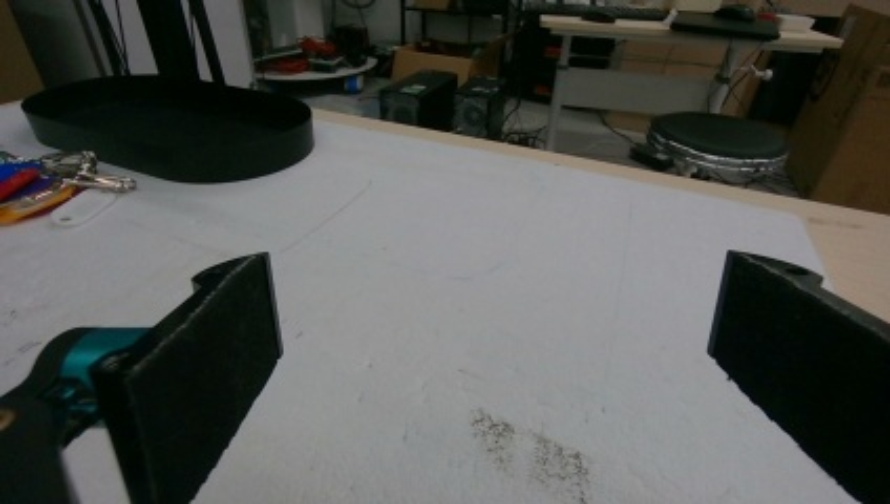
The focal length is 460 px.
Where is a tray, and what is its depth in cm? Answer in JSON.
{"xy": [168, 127], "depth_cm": 47.1}
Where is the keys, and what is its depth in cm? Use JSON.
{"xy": [51, 179], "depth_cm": 34.2}
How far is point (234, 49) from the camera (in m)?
2.16
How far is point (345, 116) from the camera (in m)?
0.55
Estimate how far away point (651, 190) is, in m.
0.39
